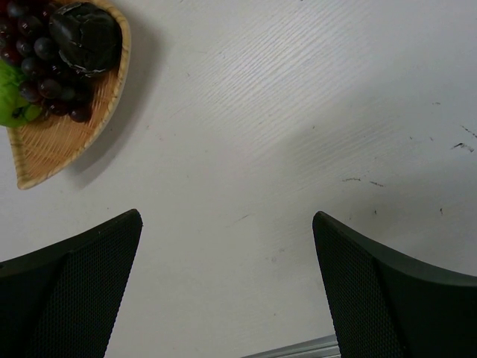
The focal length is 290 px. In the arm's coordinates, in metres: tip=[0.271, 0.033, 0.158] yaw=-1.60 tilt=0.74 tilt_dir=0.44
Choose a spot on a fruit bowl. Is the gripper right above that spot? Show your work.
Fruit bowl: at (45, 145)
Where the gripper would land: (289, 167)
Error right in the picture ~ -0.292 m
Error up in the picture ~ 0.010 m
Picture right, in the arm's axes = (cos(yaw), sin(yaw)) = (cos(-1.60), sin(-1.60)) = (-0.029, -1.000)
Picture up, in the arm's axes = (-sin(yaw), cos(yaw)) = (1.000, -0.029)
Move = error right * picture right + error up * picture up = -0.292 * (-0.029, -1.000) + 0.010 * (1.000, -0.029) = (0.018, 0.292) m
Goal = tip + move = (0.271, 0.033) + (0.018, 0.292) = (0.289, 0.325) m
Distance to move = sqrt(0.018**2 + 0.292**2) = 0.293 m
Lined up (within 0.02 m)? 0.293 >= 0.02, so no
